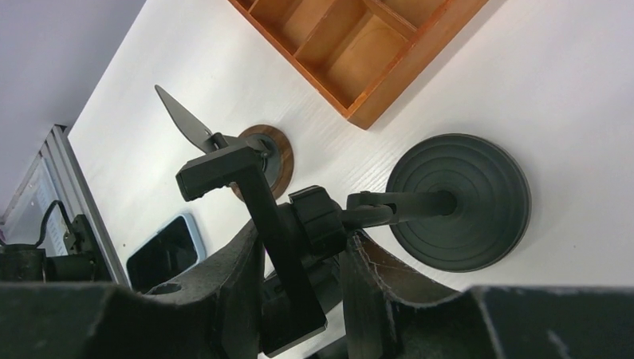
(1) Quick sanity check: the point at (x=400, y=66) more than 20cm out from the camera? Answer yes or no.
Solution: yes
(2) Quick sanity check: the point at (x=263, y=329) more than 20cm out from the camera? Answer yes or no.
Solution: no
(3) Quick sanity check: the point at (x=600, y=10) more than 14cm out from the camera? Answer yes or no.
Solution: yes
(4) Quick sanity check: the point at (x=434, y=50) more than 20cm out from the camera? Answer yes or no.
Solution: yes
(5) Quick sanity check: the point at (x=197, y=128) more than 23cm out from the camera? Answer yes or no.
Solution: yes
(6) Quick sanity check: the point at (x=127, y=33) more than 22cm out from the camera? Answer yes or no.
Solution: yes
(7) What is the direct line distance between the point at (x=263, y=329) and the point at (x=197, y=128), in cm? Tell me briefly.
Solution: The distance is about 20.8cm.
(8) Estimate, in the real 3D scene, the distance from the point at (x=600, y=10) to the point at (x=109, y=332). Use cm. Tell me briefly.
Solution: ~35.2cm
